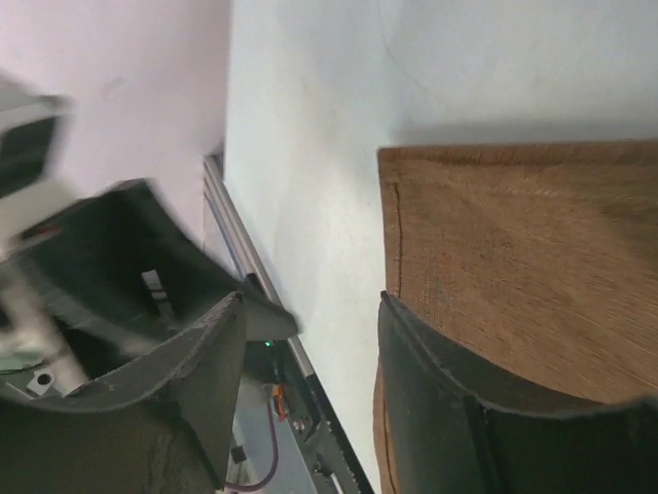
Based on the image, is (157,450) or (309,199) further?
(309,199)

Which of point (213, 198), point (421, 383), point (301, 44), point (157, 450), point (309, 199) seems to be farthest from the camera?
point (213, 198)

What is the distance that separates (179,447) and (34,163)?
18.8 cm

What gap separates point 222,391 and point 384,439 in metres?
0.26

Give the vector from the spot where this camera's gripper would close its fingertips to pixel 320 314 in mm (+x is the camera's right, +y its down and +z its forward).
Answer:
(-2, 43, 247)

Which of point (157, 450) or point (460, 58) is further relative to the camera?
point (460, 58)

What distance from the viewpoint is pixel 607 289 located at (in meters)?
0.15

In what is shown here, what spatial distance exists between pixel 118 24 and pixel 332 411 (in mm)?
460

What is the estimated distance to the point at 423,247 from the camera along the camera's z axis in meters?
0.23

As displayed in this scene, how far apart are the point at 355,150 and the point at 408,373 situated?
8.31 inches

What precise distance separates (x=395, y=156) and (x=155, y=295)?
14.9cm

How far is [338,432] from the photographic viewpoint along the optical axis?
1.378 feet

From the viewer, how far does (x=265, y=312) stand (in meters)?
0.23

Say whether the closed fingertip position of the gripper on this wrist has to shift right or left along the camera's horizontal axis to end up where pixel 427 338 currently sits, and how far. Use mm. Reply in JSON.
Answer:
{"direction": "right", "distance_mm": 28}

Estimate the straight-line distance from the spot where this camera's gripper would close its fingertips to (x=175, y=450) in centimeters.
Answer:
8.3

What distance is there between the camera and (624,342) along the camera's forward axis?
15.0 cm

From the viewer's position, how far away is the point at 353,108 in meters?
0.28

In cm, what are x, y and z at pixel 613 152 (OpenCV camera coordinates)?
(8.9, -3.0, 14.1)

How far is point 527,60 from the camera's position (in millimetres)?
169

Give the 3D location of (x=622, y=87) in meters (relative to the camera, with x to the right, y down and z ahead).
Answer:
(0.093, -0.050, 0.142)

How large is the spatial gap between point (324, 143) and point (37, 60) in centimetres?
35.4

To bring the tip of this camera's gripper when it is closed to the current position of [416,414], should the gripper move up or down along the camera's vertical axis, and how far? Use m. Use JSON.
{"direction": "down", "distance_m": 0.017}

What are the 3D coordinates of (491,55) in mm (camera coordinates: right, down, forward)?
(66, -78, 182)

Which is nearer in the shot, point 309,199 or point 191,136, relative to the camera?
point 309,199

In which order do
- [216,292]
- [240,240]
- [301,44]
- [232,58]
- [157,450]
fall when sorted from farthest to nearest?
1. [240,240]
2. [232,58]
3. [301,44]
4. [216,292]
5. [157,450]

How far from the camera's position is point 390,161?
23.4 centimetres

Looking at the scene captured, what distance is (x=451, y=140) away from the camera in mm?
212
